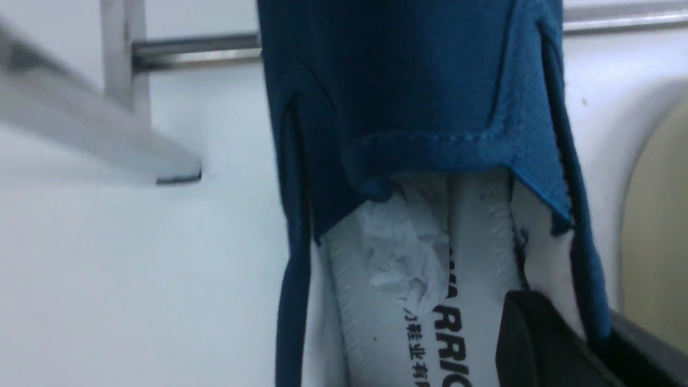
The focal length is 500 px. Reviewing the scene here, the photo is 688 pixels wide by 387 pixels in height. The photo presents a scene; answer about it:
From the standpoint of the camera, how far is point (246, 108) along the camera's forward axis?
0.258 metres

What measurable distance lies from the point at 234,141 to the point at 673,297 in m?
0.219

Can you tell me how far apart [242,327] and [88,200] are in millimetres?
98

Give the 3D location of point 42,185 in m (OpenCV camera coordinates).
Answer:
(-0.147, -0.004, 0.250)

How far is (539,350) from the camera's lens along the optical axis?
0.091 meters

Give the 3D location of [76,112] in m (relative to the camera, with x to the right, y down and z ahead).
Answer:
(-0.070, -0.021, 0.134)

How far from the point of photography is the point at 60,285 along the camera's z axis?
24.5 cm

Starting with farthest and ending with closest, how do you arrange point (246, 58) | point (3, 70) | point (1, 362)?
point (1, 362), point (246, 58), point (3, 70)

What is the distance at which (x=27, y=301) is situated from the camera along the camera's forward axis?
24.4cm

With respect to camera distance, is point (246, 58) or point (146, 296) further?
point (146, 296)

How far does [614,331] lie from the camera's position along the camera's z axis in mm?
88

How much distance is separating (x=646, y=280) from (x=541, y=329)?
182mm

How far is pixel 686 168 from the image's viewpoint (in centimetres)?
23.5

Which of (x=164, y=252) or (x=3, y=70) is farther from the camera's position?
(x=164, y=252)

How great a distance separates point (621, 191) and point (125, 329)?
10.21 inches

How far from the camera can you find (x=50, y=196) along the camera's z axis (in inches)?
9.81

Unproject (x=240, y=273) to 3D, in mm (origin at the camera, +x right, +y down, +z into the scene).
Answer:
(-51, 40, 250)

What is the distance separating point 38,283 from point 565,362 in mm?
244

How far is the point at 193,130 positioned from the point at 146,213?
0.153ft

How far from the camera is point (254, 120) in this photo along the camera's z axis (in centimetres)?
25.8

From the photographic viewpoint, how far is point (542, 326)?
0.317ft

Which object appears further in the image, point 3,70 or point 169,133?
point 169,133

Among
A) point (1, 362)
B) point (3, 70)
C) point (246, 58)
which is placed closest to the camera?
point (3, 70)
